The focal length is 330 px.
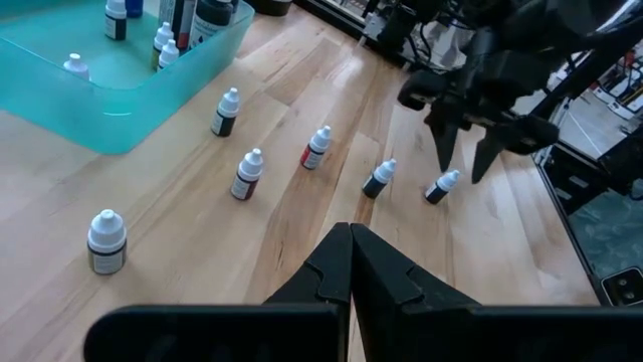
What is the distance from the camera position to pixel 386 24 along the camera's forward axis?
67.0cm

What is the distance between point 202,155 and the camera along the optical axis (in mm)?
284

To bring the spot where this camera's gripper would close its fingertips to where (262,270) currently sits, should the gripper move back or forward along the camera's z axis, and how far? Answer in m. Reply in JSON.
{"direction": "forward", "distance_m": 0.124}

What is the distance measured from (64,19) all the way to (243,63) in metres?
0.185

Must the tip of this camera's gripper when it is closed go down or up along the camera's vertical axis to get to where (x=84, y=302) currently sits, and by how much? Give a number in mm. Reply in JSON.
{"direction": "down", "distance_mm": 45}

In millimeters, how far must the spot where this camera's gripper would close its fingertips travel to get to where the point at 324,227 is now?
179

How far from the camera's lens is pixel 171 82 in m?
0.270

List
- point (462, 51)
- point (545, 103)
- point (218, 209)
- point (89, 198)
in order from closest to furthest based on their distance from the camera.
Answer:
point (89, 198)
point (218, 209)
point (462, 51)
point (545, 103)

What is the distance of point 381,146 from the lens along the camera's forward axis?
0.426m

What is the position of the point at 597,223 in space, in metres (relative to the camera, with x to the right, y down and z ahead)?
(0.434, 0.062, 0.511)

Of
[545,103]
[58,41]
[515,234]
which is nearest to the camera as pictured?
[58,41]

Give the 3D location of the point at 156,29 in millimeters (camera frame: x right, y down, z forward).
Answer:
(-201, -185, 386)

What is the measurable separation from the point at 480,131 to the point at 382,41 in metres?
0.268

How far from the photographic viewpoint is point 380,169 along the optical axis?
32.8cm

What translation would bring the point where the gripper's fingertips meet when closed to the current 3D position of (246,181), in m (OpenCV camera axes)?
(-0.071, -0.021, 0.147)

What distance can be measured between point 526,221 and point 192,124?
44.9cm

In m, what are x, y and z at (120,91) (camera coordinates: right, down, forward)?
(-0.133, -0.061, 0.210)

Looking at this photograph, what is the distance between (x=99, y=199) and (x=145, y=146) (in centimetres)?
6.2

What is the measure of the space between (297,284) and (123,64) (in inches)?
13.78

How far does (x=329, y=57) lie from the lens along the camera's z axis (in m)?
0.554

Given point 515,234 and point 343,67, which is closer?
point 515,234

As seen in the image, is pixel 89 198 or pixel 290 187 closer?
pixel 89 198

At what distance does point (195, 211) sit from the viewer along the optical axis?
0.244 metres

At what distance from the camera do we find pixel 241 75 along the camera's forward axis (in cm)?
40.0

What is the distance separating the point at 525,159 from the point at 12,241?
727mm

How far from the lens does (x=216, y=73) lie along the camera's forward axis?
37.1 cm

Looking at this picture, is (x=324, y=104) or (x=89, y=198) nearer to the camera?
(x=89, y=198)
